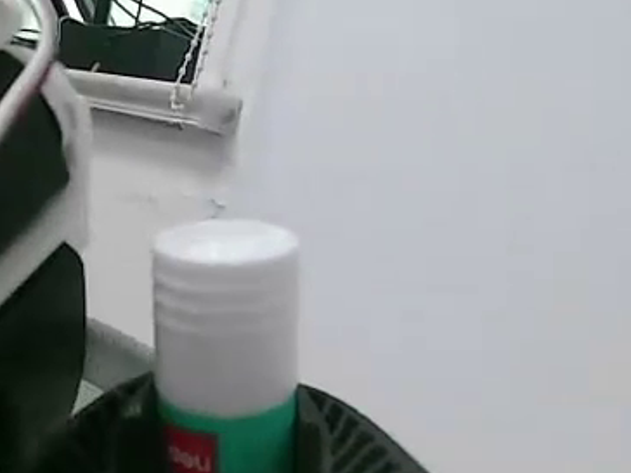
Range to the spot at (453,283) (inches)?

Depth: 20.0 inches.

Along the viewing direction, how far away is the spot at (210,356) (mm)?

111 millimetres, roughly.

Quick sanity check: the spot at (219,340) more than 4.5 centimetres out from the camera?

Yes.

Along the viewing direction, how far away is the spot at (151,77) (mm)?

686 millimetres, roughly.

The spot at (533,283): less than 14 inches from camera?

No.

